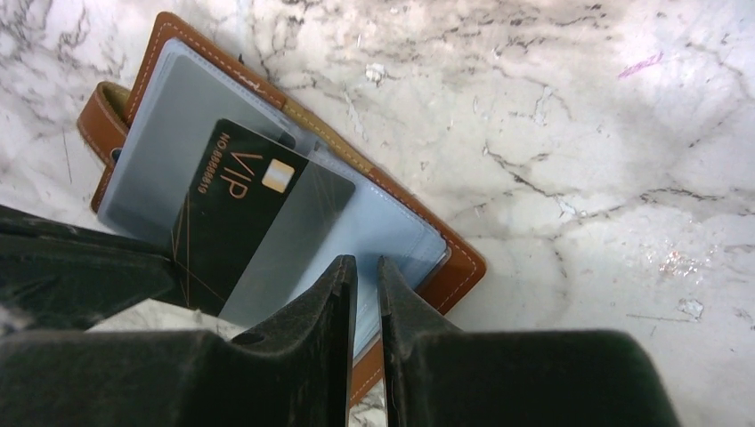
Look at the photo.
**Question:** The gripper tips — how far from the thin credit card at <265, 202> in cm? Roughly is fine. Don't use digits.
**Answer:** Four centimetres

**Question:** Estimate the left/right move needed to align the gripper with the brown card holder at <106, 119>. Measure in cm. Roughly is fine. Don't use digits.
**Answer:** Eleven centimetres left

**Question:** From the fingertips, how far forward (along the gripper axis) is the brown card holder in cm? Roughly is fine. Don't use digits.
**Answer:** Five centimetres

